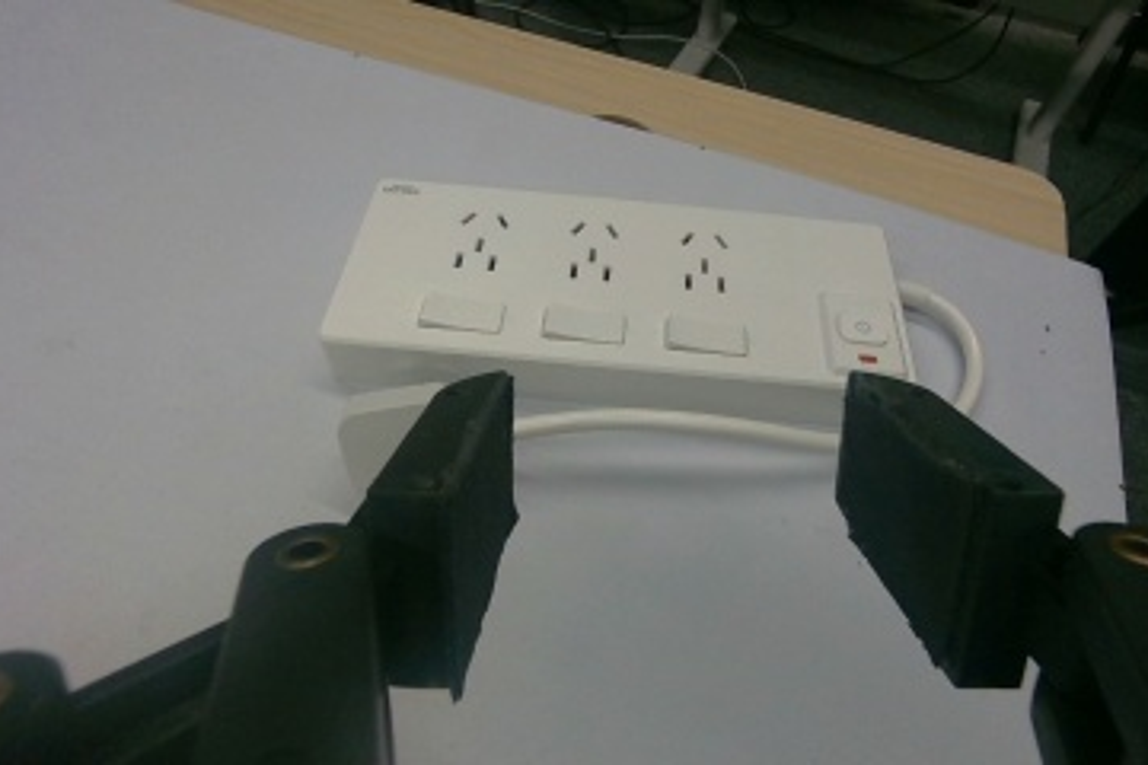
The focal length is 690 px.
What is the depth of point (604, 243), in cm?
27.5
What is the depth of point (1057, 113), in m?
1.418
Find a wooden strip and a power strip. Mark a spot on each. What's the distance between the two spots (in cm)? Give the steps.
Wooden strip: pixel (955, 183), depth ≈ 39.4 cm
Power strip: pixel (664, 307), depth ≈ 25.9 cm
Gap across the image ≈ 19.6 cm
Depth gap = 39.4 - 25.9 = 13.5 cm
Distance = √(gap across the image² + depth gap²) = √(19.6² + 13.5²) = 23.8 cm
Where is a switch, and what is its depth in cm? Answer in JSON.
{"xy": [696, 336], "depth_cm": 25.0}
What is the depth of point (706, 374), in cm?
24.4
